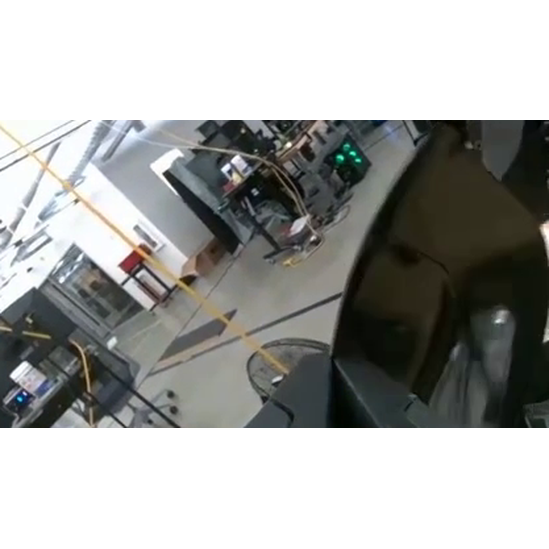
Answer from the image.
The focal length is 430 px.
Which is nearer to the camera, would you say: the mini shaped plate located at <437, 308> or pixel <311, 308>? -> The mini shaped plate located at <437, 308>
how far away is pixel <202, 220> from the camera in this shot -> 17.6 feet
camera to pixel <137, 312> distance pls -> 17.6 feet
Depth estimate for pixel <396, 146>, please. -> 15.6 feet
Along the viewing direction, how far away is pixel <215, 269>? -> 18.9 feet
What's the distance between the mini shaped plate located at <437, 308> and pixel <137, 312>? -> 18.3 feet
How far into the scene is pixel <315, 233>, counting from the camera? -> 14.4 feet
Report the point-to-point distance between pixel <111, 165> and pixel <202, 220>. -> 4.0 feet
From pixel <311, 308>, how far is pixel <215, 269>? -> 9.1 feet
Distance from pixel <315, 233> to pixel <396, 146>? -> 4.7 feet
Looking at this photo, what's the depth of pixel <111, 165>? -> 16.3 feet
